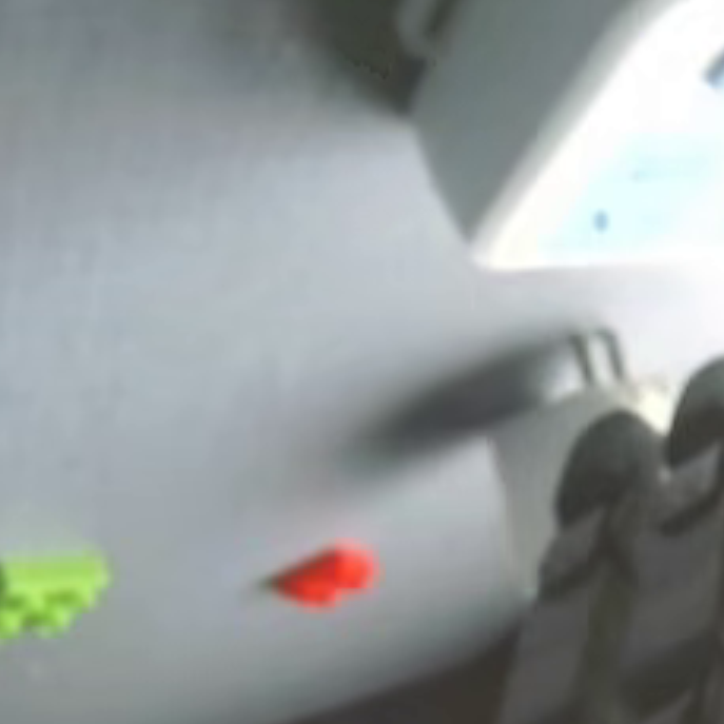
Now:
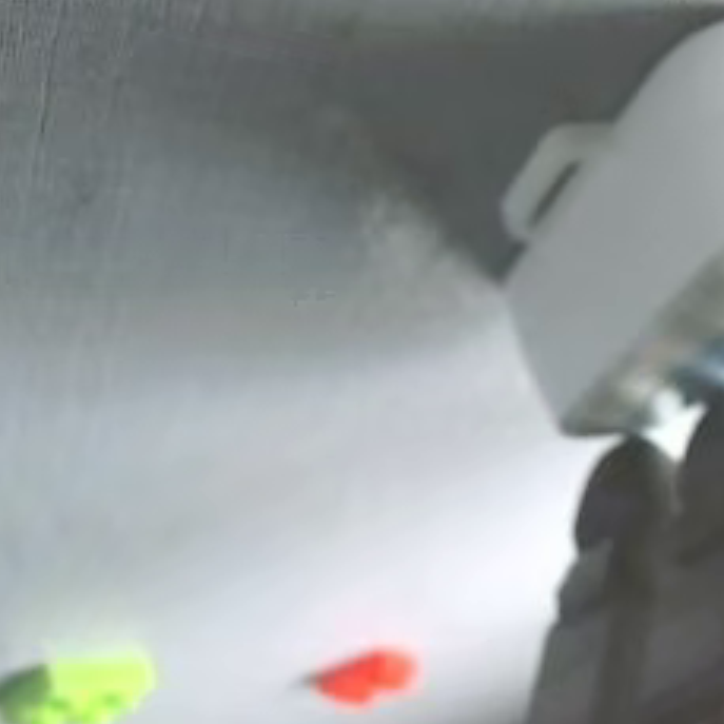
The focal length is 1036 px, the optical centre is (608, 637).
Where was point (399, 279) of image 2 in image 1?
[303, 105]
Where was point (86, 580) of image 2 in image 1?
[26, 462]
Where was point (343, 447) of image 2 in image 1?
[268, 306]
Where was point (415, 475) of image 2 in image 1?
[346, 340]
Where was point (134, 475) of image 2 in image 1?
[59, 338]
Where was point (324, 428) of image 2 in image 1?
[246, 283]
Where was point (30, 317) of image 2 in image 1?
out of view
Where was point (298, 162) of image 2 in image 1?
out of view
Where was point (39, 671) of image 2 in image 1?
out of view
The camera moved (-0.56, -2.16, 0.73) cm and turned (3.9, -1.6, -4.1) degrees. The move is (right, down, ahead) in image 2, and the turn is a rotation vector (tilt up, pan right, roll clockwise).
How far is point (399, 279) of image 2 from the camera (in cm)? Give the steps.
Match in image 1: (303, 105)
Lens distortion: small
Corrected for the turn = (303, 105) rotated by (-3.9, 1.6, 4.1) degrees = (378, 176)
Shift in y = 176 - 279 = -103 px
Pixels from centre = 176 - 637 = -461 px
Depth = (focal length * move down - pixels from centre * move ahead) / shift = (1036 * (-2.16) - (-461) * 0.73) / (-103) = (-2237.76 - (-336.53)) / (-103) = -1901.23 / (-103) = 18.5 cm
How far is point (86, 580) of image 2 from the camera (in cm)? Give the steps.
Match in image 1: (26, 462)
Lens distortion: small
Corrected for the turn = (26, 462) rotated by (-3.9, 1.6, 4.1) degrees = (80, 497)
Shift in y = 497 - 580 = -83 px
Pixels from centre = 497 - 637 = -140 px
Depth = (focal length * move down - pixels from centre * move ahead) / shift = (1036 * (-2.16) - (-140) * 0.73) / (-83) = (-2237.76 - (-102.2)) / (-83) = -2135.56 / (-83) = 25.7 cm
